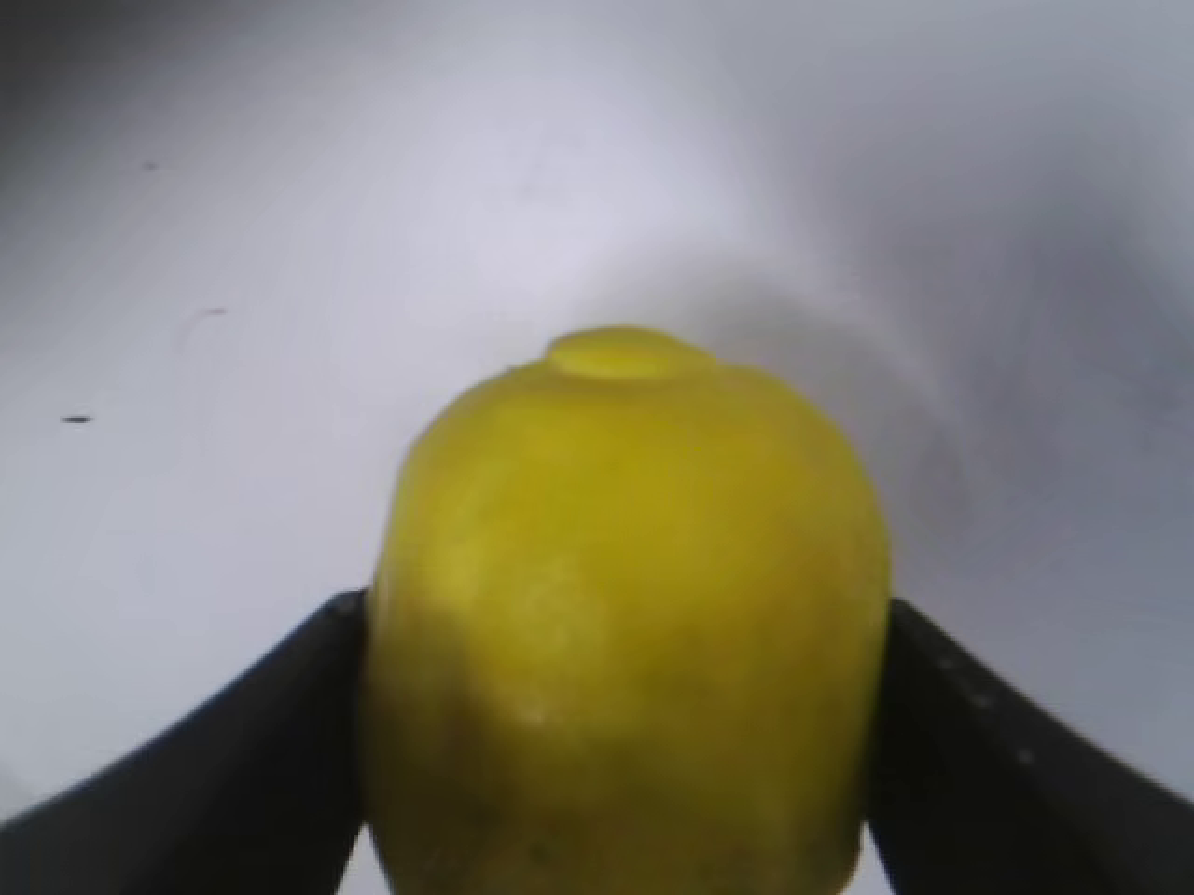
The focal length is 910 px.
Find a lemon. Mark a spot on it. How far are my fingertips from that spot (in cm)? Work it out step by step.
Where the fingertips would meet: pixel (614, 658), depth ~ 12.0 cm
Lemon: pixel (627, 597), depth ~ 8.4 cm
Forward = object depth - fingertip depth = 8.4 - 12.0 = -3.6 cm
Right of the fingertips ~ 0.1 cm
Down from the fingertips ~ -1.5 cm
Distance = sqrt(forward**2 + right**2 + down**2) = sqrt((-3.6)**2 + 0.1**2 + (-1.5)**2) = 3.9 cm
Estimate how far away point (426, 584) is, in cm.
9.0
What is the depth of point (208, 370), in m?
0.165
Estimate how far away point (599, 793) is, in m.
0.084
